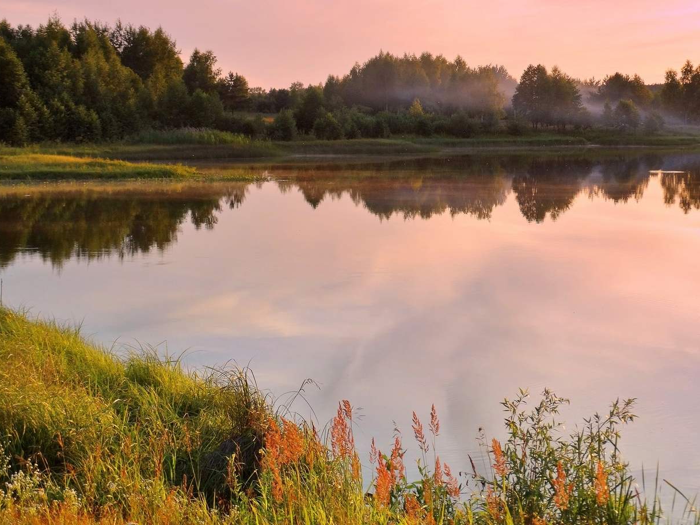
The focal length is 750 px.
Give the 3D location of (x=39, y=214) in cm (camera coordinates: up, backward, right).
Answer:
(114, -1780, -739)

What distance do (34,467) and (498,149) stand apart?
57.0 metres

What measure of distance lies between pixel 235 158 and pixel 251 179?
52.1 feet

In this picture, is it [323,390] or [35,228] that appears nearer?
[323,390]

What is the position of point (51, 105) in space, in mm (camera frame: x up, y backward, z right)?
(9286, -44270, -17666)

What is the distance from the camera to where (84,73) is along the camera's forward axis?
49.6m

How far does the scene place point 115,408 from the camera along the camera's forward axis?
545 cm

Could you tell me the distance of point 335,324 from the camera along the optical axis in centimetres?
824

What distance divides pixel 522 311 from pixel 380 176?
72.6 ft

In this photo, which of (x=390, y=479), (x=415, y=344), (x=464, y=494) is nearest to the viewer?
(x=390, y=479)

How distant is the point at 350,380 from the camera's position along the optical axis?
6488mm

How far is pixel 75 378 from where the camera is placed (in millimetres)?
5967

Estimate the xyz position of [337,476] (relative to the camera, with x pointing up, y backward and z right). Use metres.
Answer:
(-1.15, -4.02, -0.07)

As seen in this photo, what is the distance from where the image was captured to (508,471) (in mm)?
4261

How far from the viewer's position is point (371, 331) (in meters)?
7.91

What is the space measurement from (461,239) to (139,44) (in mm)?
63362

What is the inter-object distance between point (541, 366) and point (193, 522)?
13.5 ft

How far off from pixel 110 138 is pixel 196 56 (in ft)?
73.0

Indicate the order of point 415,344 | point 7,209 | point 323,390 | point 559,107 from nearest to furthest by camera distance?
point 323,390
point 415,344
point 7,209
point 559,107

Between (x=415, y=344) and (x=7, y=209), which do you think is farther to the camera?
(x=7, y=209)

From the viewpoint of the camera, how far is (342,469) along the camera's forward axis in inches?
163

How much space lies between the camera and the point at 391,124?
207 ft

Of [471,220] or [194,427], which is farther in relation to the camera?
[471,220]
